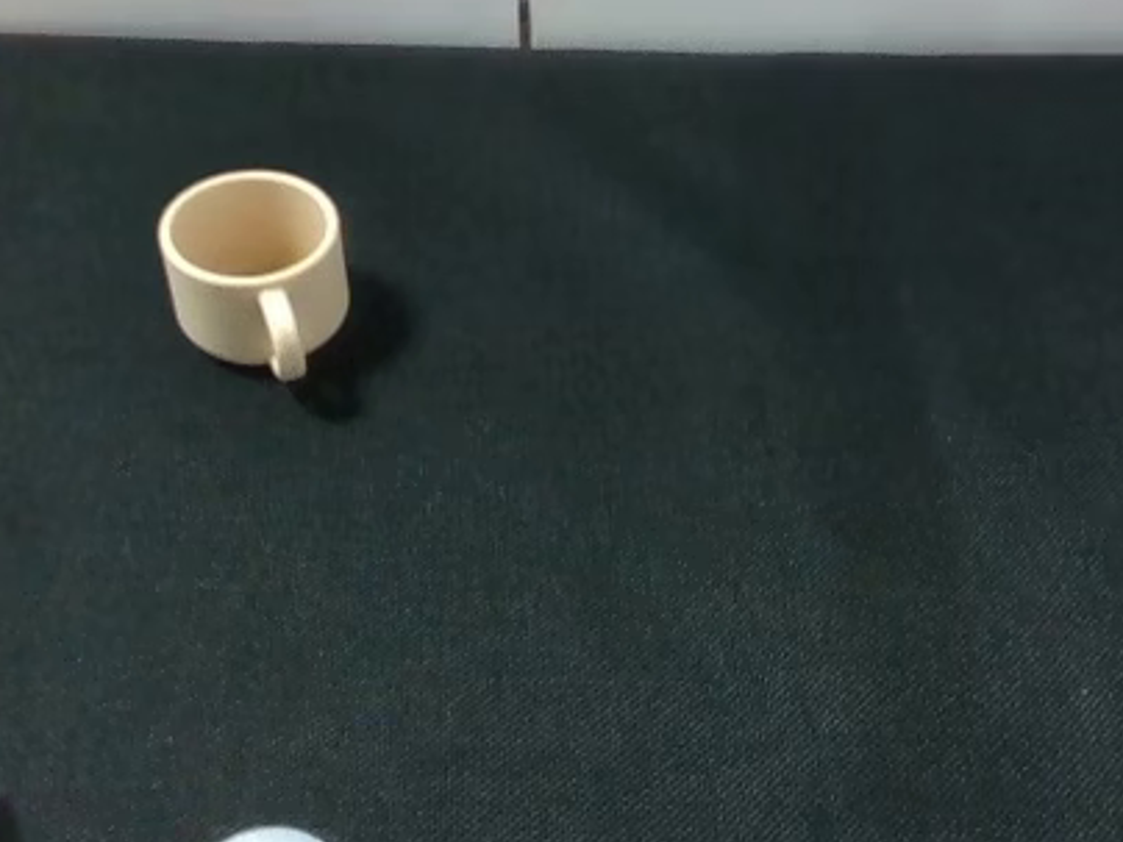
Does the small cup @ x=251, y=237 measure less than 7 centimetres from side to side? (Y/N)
Y

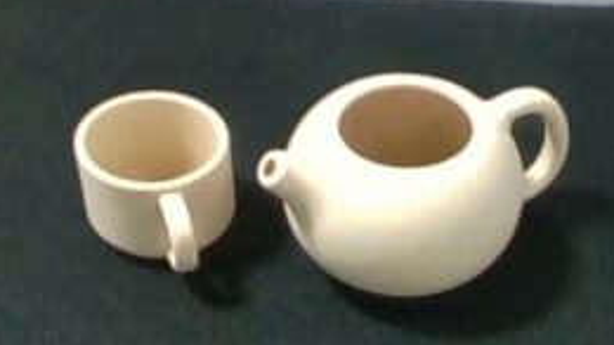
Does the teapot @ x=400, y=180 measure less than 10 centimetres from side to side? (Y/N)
Y

